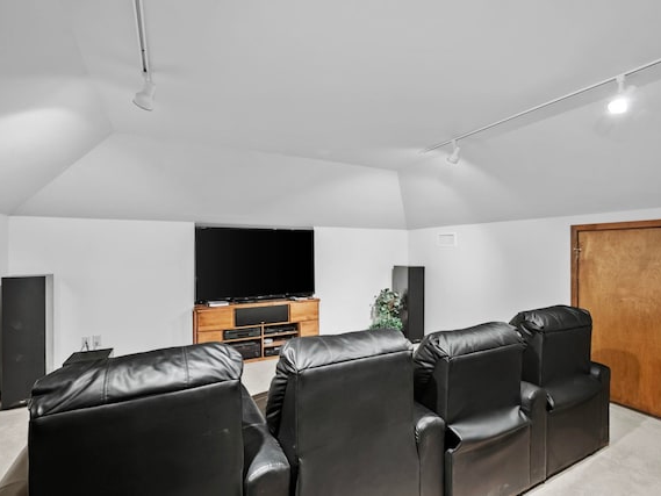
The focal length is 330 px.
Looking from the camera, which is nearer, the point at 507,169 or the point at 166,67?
the point at 166,67

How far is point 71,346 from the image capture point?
4.03 meters

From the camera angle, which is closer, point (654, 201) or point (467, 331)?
point (467, 331)

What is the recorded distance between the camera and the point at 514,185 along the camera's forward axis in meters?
3.53

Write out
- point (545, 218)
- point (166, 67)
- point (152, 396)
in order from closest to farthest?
point (152, 396)
point (166, 67)
point (545, 218)

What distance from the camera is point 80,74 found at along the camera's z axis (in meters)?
2.13

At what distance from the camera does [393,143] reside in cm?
345

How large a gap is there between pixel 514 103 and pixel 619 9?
3.23 feet

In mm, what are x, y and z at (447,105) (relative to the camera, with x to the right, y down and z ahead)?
(902, -1094, 2529)

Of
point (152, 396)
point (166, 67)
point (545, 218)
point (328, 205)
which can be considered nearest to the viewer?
point (152, 396)

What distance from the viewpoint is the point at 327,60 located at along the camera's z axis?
1977mm

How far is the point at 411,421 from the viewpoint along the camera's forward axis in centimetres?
155

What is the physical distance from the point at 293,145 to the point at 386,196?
1.91 meters

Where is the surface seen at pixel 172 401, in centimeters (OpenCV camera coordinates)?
(-52, 50, 112)

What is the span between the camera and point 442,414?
164 cm

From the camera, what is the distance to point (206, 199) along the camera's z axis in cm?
419

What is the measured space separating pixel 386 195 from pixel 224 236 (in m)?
2.38

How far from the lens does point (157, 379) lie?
112cm

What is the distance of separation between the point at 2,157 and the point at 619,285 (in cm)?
528

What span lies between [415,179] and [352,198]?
0.91 metres

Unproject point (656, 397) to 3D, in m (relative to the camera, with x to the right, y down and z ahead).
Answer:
(2.89, 1.33, 2.86)

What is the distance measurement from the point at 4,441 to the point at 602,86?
5.08m
